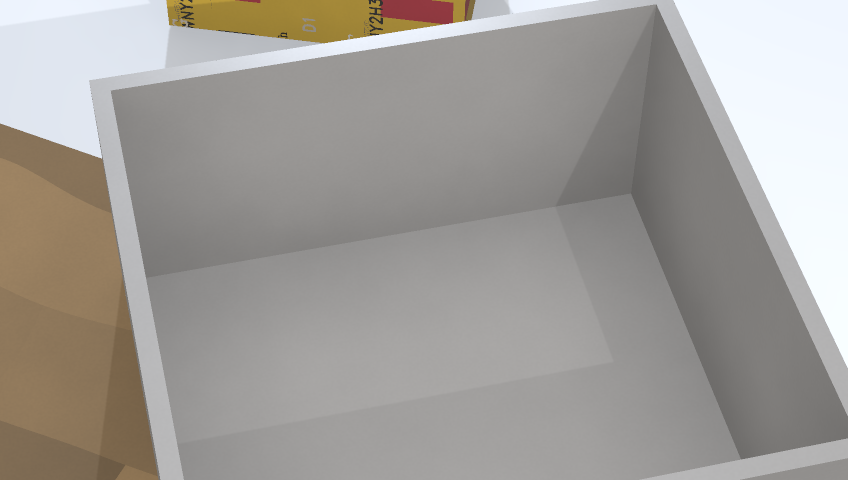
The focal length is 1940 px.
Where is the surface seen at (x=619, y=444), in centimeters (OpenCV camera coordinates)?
(4.8, 5.0, 47.9)

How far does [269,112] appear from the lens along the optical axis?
477mm

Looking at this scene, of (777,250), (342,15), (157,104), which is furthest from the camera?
(342,15)

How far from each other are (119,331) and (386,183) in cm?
7.9

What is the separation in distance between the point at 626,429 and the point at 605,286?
46 millimetres

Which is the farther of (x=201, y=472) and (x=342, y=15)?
(x=342, y=15)

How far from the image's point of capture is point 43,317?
507mm

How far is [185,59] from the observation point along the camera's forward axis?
57.1 centimetres

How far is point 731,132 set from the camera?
45.2cm

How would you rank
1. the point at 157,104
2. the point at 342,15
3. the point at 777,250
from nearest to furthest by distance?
the point at 777,250 → the point at 157,104 → the point at 342,15

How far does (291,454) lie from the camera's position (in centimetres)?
47.6

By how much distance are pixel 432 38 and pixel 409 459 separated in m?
0.10

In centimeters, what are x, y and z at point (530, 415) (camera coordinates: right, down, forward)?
(2.7, 4.4, 48.4)

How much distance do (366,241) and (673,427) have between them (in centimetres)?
9.8

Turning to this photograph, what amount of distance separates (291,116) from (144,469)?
94mm

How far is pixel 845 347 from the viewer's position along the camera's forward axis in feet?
1.65

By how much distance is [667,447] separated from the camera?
0.48 metres

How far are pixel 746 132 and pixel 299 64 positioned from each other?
15.0cm

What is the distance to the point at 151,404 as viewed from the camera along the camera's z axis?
1.311ft

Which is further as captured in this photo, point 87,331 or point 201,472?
point 87,331

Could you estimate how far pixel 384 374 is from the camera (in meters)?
0.49

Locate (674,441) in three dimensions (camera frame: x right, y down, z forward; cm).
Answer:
(6.2, 5.0, 48.0)
